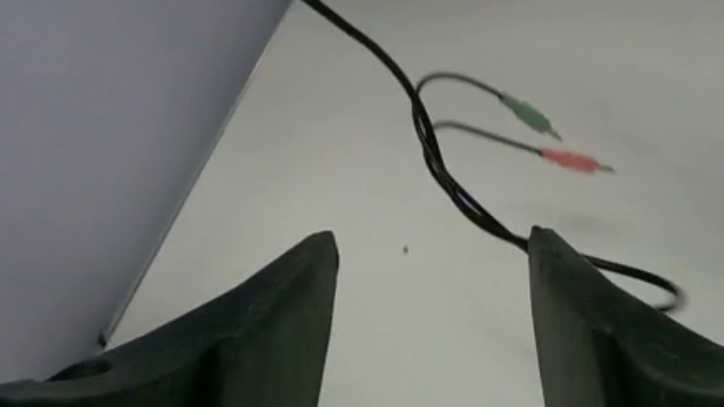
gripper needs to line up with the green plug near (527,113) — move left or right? Right
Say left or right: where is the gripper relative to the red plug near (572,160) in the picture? Left
